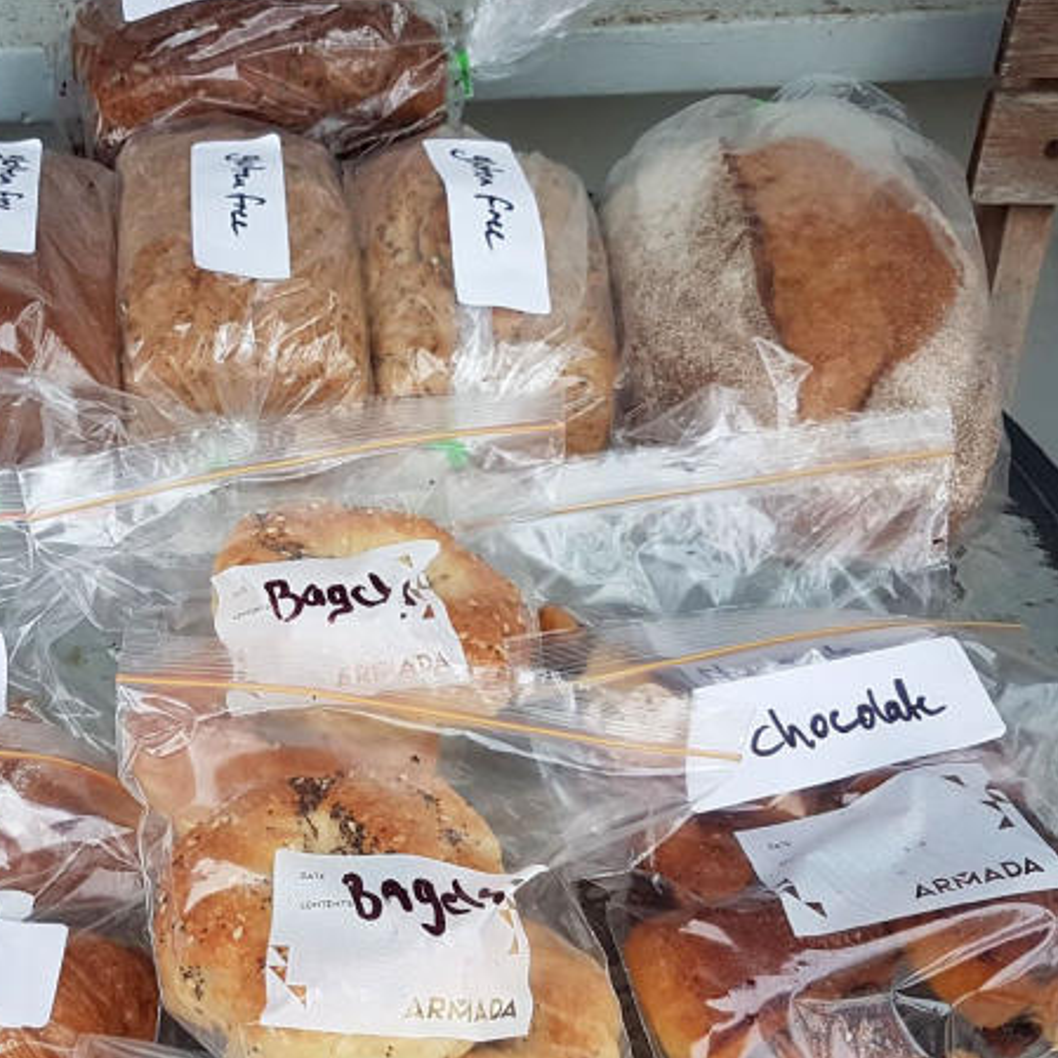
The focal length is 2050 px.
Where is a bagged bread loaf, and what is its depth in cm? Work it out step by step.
Pixel: (804, 267)
Opposite edges: (616, 173), (1007, 371)
Size in pixels = √((1007 − 616)² + (371 − 173)²) = 438 px
True size ≈ 19.6 cm
Distance = focal length × true size / size in pixels = 2050 × 19.6 / 438 = 91.7 cm
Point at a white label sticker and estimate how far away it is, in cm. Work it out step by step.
Pixel: (903, 854)
Opposite edges: (755, 873), (1037, 835)
Size in pixels = √((1037 − 755)² + (873 − 835)²) = 285 px
True size ≈ 10.3 cm
Distance = focal length × true size / size in pixels = 2050 × 10.3 / 285 = 74.1 cm
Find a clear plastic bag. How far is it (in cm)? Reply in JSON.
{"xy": [873, 891], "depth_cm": 72.5}
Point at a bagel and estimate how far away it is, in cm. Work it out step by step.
Pixel: (241, 920)
Opposite edges: (222, 1056), (373, 778)
Size in pixels = √((373 − 222)² + (1056 − 778)²) = 316 px
True size ≈ 11.0 cm
Distance = focal length × true size / size in pixels = 2050 × 11.0 / 316 = 71.4 cm
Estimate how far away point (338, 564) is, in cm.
81.5
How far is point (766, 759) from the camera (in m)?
0.77
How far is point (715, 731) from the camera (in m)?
0.78
